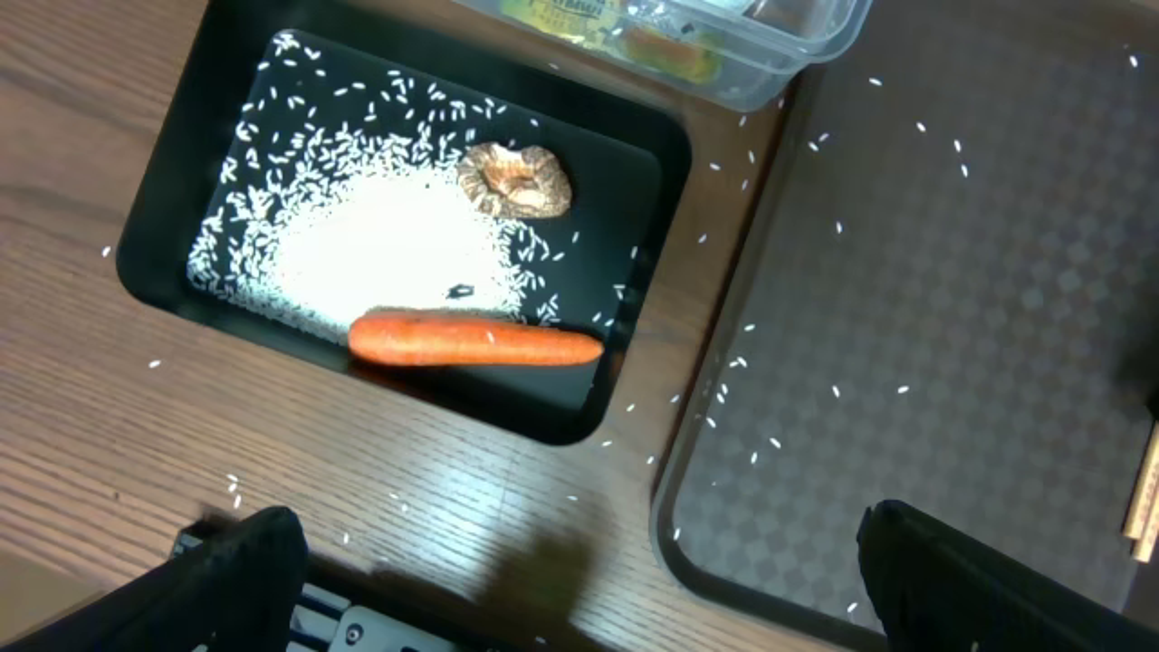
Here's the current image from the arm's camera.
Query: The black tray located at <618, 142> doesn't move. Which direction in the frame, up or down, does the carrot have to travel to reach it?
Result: up
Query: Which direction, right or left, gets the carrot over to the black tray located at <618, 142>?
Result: right
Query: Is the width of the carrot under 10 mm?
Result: No.
